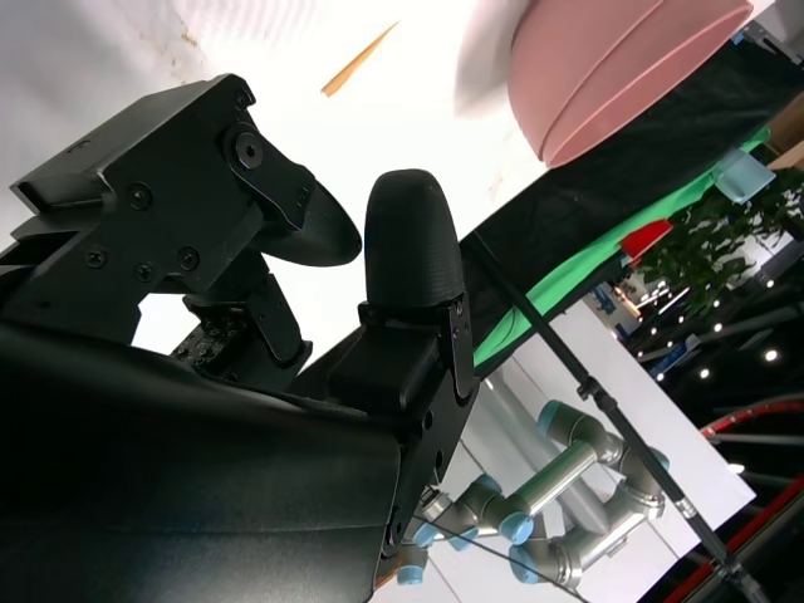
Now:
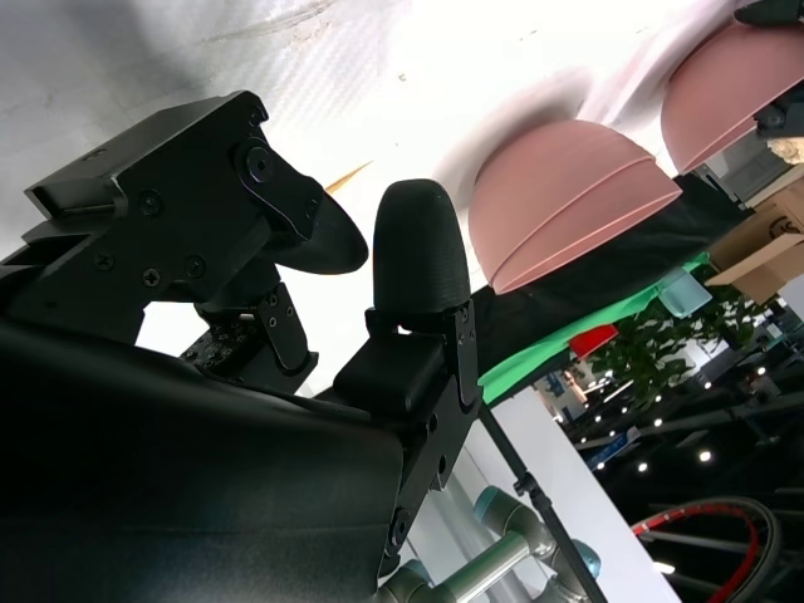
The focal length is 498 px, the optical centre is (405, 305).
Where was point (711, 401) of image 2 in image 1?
[775, 299]
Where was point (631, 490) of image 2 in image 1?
[695, 396]
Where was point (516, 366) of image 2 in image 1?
[567, 274]
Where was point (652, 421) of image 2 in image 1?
[712, 327]
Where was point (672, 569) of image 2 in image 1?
[741, 468]
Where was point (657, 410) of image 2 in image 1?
[716, 315]
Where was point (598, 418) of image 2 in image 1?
[654, 331]
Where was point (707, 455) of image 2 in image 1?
[773, 354]
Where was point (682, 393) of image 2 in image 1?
[743, 295]
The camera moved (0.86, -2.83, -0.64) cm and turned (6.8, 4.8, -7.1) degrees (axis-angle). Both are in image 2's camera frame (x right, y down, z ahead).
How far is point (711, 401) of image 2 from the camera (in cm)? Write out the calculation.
Match in image 1: (775, 299)
Lens distortion: small
Without the rotation = (775, 299) rotated by (-6.8, -4.8, 7.1) degrees = (712, 398)
Shift in y = 398 - 401 = -3 px, too small to triangulate
Depth by eye ≈ 368.5 cm
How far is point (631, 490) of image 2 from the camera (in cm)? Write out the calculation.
Match in image 1: (695, 396)
Lens distortion: small
Without the rotation = (695, 396) rotated by (-6.8, -4.8, 7.1) degrees = (633, 486)
Shift in y = 486 - 490 = -4 px, too small to triangulate
Depth by eye ≈ 353.1 cm
